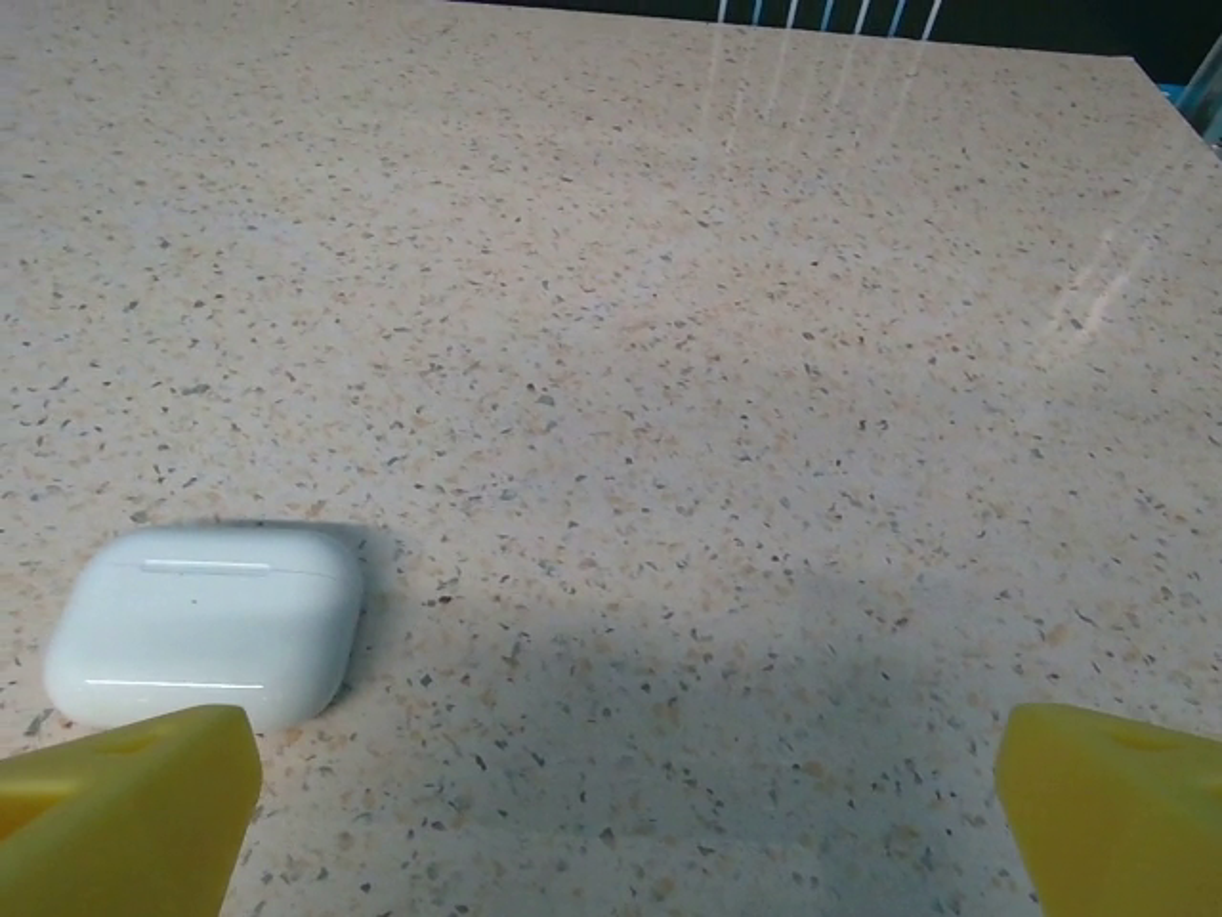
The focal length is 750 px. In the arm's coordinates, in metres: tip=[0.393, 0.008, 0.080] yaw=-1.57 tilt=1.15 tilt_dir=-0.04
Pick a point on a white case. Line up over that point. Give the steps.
White case: pixel (207, 621)
Going straight down, the gripper lands at: (596, 867)
Offset right in the picture ≈ -0.080 m
Offset up in the picture ≈ 0.038 m
Picture right, in the arm's axes = (cos(yaw), sin(yaw)) = (cos(-1.57), sin(-1.57)) = (0.001, -1.000)
Picture up, in the arm's axes = (-sin(yaw), cos(yaw)) = (1.000, 0.001)
Move = offset right * picture right + offset up * picture up = -0.080 * (0.001, -1.000) + 0.038 * (1.000, 0.001) = (0.038, 0.080) m
Goal = tip + move = (0.393, 0.008) + (0.038, 0.080) = (0.431, 0.088) m
Length of the move = sqrt(0.038^2 + 0.080^2) = 0.089 m
Already lined up (within 0.02 m)? 0.089 >= 0.02, so no
